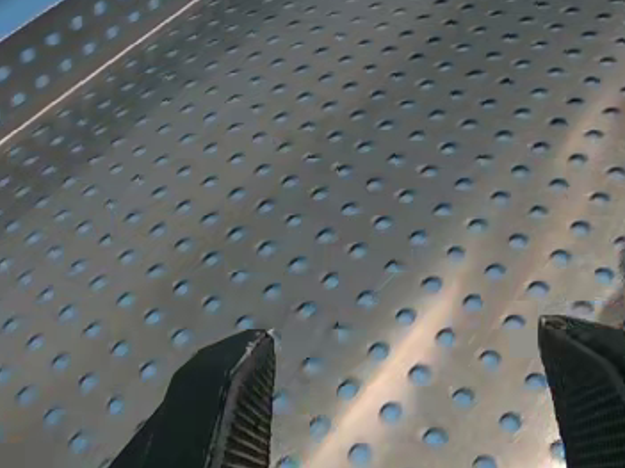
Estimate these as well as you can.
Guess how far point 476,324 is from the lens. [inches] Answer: Roughly 8.6 in.
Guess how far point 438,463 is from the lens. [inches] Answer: Roughly 7.6 in.
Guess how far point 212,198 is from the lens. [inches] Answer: Roughly 11.2 in.
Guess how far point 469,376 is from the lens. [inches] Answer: Roughly 8.2 in.
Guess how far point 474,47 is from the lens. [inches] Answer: Roughly 12.3 in.
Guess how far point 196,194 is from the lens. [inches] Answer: Roughly 11.3 in.
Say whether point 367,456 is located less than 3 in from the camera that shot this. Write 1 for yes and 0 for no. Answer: 0
